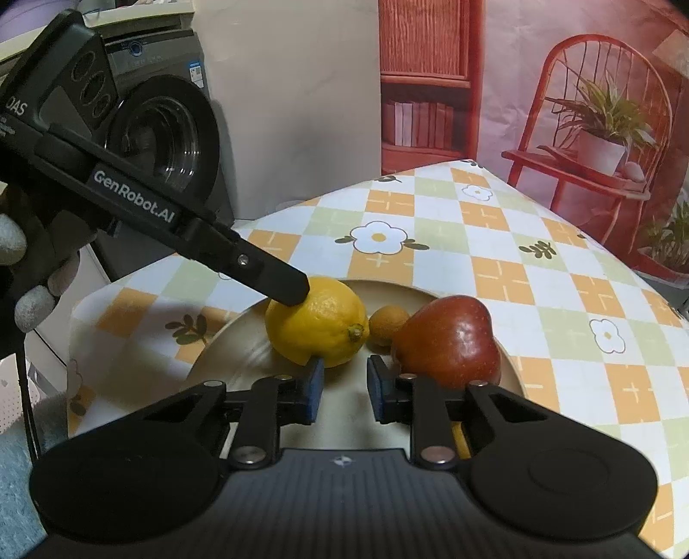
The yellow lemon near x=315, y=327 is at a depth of 14.3 centimeters.
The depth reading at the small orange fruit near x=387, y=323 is 18.9 centimeters.
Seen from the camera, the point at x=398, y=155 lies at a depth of 66.8 centimeters.
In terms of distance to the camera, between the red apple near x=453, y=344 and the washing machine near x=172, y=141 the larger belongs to the washing machine.
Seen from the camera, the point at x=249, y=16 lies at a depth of 73.0 centimeters.
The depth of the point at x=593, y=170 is 54.6 centimeters.
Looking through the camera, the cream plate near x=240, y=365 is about 19.1 centimeters away.
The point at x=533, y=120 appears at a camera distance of 53.2 centimeters.
